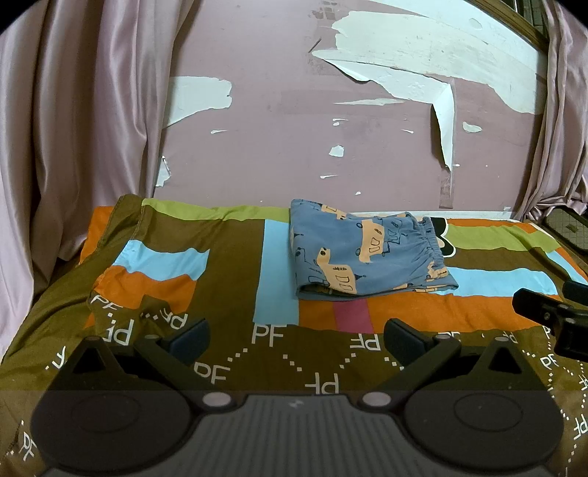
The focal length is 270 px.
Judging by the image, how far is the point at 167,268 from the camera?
0.334m

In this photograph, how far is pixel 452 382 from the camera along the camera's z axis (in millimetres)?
61

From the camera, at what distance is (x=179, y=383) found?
0.066 meters

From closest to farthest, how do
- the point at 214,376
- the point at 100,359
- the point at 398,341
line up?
the point at 100,359, the point at 398,341, the point at 214,376

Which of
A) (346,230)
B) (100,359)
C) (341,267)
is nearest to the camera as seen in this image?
(100,359)

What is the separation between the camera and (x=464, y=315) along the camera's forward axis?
29.8cm

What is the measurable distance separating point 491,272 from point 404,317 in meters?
0.226

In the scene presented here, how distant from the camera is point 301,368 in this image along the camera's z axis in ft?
0.784

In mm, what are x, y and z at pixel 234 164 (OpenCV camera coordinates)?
(-114, -163, 473)

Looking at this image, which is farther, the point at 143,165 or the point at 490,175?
the point at 490,175

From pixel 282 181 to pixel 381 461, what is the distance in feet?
1.640

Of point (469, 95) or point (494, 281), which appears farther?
point (469, 95)

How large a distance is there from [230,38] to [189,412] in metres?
0.509

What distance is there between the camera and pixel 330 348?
0.259 m

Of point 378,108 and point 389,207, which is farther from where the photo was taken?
point 389,207

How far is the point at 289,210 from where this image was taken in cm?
46.9

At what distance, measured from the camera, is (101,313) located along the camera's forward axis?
0.221 metres

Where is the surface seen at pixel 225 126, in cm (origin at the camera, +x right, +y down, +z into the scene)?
(-12.6, -22.5, 43.4)

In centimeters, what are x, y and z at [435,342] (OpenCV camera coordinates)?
(5.3, 3.4, 9.2)

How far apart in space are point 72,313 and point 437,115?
680mm

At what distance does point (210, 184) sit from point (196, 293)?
256 millimetres

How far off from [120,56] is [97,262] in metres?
0.317

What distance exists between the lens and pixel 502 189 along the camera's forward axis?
23.35 inches
